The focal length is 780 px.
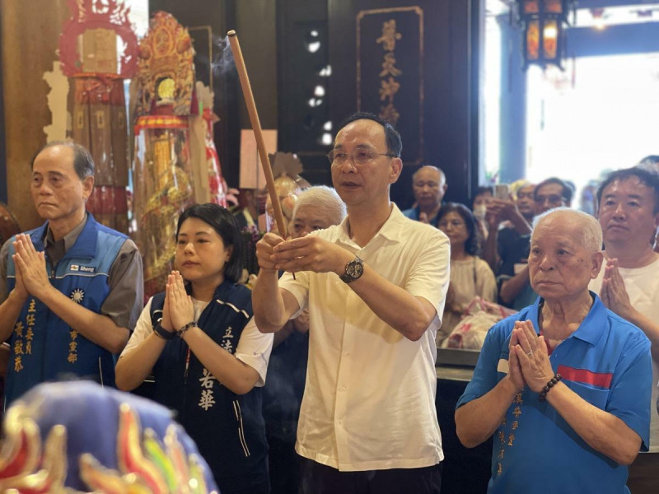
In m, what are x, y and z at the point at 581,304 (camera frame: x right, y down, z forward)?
(0.67, 0.15, 2.07)

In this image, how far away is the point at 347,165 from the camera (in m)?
2.14

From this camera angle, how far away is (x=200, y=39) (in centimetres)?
624

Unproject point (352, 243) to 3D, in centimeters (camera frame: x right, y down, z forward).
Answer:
(7, -1, 219)

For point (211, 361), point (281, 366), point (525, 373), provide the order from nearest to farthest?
point (525, 373)
point (211, 361)
point (281, 366)

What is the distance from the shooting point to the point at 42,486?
572 millimetres

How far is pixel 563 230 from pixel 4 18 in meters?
3.06

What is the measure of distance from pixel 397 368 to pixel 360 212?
0.46m

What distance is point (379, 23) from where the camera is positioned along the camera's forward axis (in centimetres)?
600

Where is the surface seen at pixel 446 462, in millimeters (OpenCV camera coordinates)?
(416, 763, 2754)

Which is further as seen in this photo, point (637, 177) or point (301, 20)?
point (301, 20)

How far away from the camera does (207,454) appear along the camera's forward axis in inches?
90.9

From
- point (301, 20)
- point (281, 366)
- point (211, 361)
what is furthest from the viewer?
point (301, 20)

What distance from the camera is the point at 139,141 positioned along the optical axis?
3.89 meters

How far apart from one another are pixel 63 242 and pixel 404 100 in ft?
12.3

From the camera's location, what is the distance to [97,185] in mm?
3873

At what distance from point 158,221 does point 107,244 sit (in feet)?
3.71

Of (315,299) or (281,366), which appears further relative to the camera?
(281,366)

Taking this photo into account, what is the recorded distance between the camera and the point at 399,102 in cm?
599

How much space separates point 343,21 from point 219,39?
0.99 meters

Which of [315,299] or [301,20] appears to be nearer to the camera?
[315,299]

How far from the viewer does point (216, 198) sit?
3.98 m

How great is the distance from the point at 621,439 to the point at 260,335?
1074 millimetres
